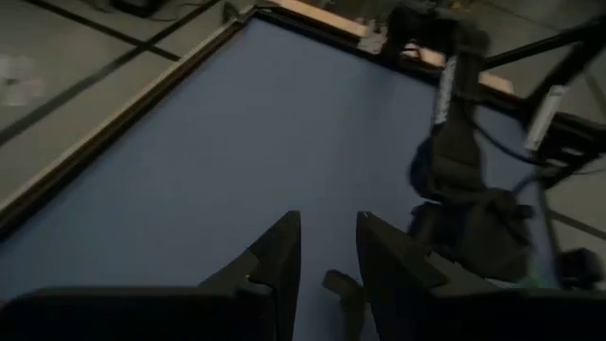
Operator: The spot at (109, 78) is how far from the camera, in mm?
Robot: 1771
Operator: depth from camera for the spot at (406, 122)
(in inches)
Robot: 25.8
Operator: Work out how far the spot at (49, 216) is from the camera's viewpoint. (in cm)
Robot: 37.2
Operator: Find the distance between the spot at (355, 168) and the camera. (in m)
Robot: 0.536
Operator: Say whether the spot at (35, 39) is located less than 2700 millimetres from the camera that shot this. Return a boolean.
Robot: true
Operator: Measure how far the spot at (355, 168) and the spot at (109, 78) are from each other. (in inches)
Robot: 71.9
